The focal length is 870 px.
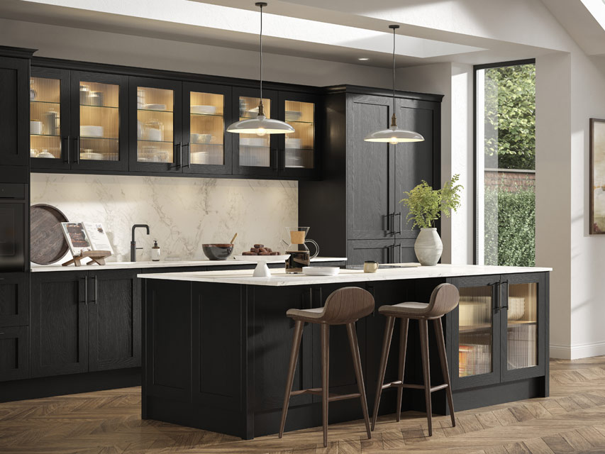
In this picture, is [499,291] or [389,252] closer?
[499,291]

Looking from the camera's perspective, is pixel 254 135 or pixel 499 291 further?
pixel 254 135

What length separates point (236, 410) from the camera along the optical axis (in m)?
4.79

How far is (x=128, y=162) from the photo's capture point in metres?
6.78

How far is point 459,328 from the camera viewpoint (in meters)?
5.53

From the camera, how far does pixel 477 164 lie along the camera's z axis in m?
8.53

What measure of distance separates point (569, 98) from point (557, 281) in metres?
1.63

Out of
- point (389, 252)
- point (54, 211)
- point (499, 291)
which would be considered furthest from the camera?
point (389, 252)

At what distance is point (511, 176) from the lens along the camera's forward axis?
8286mm

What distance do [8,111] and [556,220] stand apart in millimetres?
4704

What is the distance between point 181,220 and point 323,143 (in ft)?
4.92

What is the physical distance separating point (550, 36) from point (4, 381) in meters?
5.20

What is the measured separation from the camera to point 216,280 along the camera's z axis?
4798mm

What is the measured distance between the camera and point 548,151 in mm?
7813

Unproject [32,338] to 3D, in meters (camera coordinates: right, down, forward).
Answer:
(-1.87, 0.77, 6.03)

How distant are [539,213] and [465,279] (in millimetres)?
2636

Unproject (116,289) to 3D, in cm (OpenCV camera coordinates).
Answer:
(-137, 46, 644)

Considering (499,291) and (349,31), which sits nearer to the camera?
(499,291)

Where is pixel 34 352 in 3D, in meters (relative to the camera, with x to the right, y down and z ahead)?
(-1.86, 0.87, 6.04)

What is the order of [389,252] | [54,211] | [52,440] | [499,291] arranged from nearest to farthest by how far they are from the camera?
[52,440], [499,291], [54,211], [389,252]

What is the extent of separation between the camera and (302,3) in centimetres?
583

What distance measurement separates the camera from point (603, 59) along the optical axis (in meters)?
7.89

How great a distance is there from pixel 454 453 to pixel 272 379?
1078 mm
